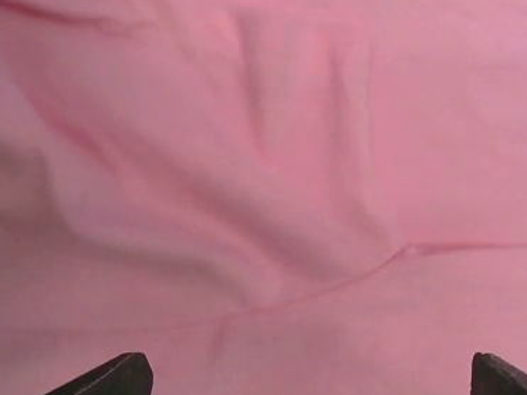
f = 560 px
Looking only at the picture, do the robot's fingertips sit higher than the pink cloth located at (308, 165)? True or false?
false

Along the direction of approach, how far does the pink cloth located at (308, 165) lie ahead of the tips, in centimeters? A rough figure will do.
~12 cm

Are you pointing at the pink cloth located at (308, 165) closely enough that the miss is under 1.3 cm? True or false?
false

